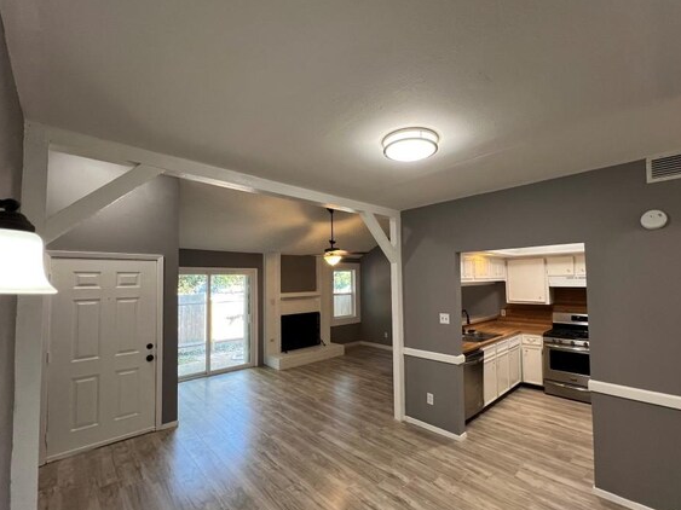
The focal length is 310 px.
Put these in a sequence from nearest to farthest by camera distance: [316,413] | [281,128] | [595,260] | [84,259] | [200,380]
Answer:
[281,128] < [595,260] < [84,259] < [316,413] < [200,380]

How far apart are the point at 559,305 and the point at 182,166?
5395 millimetres

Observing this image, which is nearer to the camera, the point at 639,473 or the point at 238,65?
the point at 238,65

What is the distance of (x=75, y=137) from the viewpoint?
6.08 feet

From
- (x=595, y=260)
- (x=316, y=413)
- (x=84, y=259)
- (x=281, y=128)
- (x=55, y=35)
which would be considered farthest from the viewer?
(x=316, y=413)

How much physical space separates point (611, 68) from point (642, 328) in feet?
6.17

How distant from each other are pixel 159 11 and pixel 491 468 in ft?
11.9

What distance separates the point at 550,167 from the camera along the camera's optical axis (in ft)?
7.60

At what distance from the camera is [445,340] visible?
3298mm

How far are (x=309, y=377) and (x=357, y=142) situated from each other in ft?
15.2

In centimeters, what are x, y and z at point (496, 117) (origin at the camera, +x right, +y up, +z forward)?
(82, 72, 160)

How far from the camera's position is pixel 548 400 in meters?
4.01

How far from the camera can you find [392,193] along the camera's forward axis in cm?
308

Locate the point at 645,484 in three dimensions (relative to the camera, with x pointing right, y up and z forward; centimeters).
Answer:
(218, -164, 202)

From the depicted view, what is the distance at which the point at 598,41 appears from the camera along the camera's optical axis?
1078 millimetres

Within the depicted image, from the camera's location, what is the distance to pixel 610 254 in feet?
7.34

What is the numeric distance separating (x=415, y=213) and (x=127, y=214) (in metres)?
3.21

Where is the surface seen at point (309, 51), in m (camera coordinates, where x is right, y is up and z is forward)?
(-0.11, 0.74, 1.16)

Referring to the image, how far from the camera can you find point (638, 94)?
1382 millimetres

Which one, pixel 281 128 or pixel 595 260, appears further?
pixel 595 260

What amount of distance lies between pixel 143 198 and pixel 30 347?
7.82 ft

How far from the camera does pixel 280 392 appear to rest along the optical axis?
15.7 ft

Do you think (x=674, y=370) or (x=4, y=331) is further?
(x=674, y=370)
